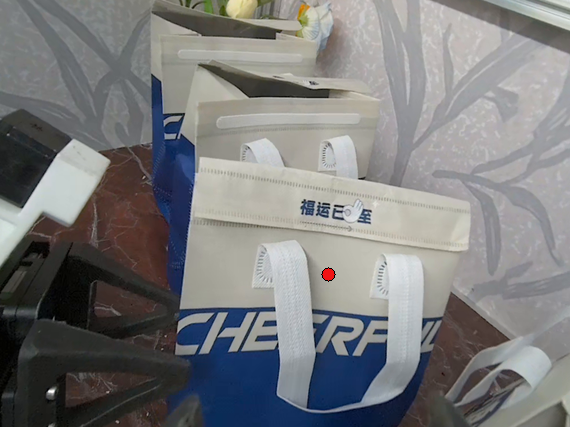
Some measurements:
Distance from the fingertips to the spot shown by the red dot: 6.0 in.
